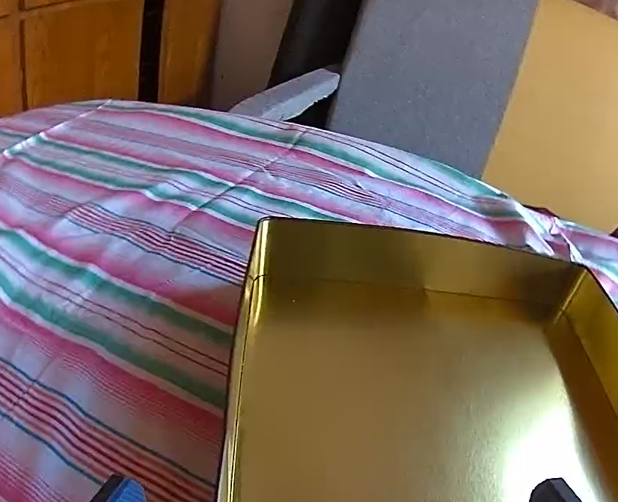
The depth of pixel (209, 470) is 0.212 m.
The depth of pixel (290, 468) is 0.218 m.
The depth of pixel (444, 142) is 0.997 m.
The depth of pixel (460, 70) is 0.936 m.
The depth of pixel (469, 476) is 0.225 m.
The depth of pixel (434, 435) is 0.247 m.
